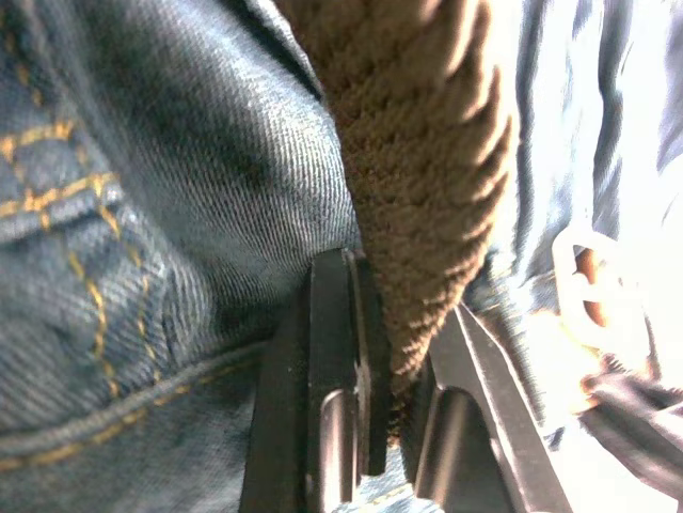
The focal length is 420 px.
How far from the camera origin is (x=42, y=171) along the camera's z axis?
0.060m

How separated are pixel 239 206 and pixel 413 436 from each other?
0.051 m

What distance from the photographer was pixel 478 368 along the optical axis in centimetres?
6.3

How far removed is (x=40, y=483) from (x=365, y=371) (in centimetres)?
5.1

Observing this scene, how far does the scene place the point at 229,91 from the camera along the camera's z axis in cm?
7.2

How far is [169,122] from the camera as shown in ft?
0.227

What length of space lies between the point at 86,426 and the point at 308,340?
37 millimetres

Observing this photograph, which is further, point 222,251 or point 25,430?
point 222,251

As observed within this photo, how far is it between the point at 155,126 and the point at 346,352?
4.7cm

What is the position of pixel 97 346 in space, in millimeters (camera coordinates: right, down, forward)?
(-38, 14, 65)

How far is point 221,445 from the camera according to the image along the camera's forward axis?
81 millimetres

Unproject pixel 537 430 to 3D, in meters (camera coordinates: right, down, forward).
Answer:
(0.028, 0.025, 0.059)

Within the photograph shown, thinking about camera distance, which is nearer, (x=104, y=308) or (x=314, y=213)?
(x=104, y=308)

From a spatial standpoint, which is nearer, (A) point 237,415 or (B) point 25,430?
(B) point 25,430

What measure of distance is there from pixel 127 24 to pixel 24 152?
24mm

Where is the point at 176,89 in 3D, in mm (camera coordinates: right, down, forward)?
(-26, -27, 67)

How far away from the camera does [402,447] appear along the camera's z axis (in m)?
0.071

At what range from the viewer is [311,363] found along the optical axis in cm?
6.1

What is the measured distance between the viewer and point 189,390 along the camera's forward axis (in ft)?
0.253

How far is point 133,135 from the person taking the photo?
0.222 feet
